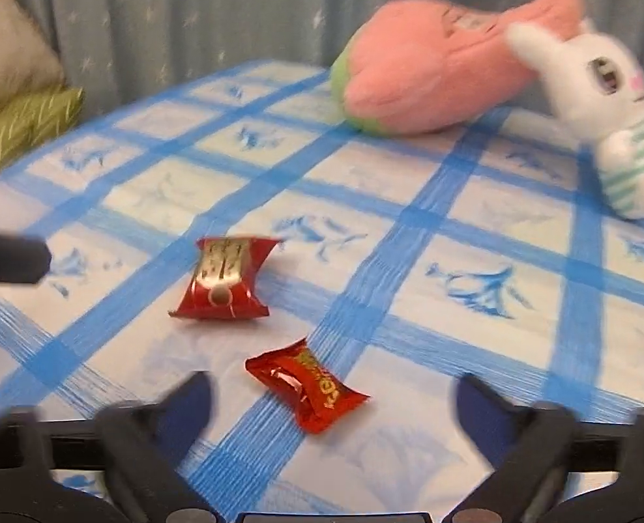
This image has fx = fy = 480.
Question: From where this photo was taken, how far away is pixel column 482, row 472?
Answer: 181 millimeters

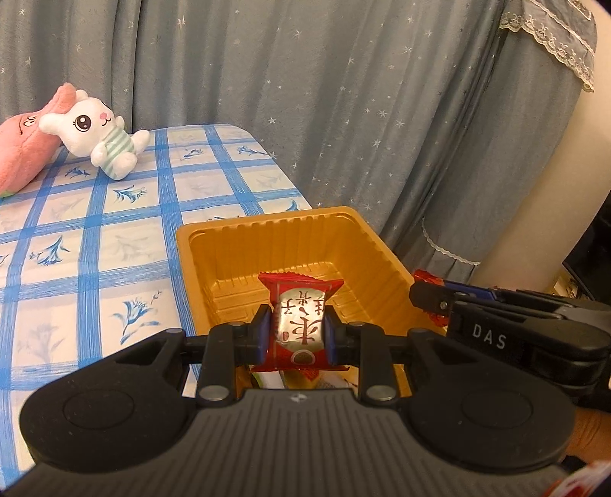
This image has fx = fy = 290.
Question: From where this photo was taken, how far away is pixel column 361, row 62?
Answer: 770 millimeters

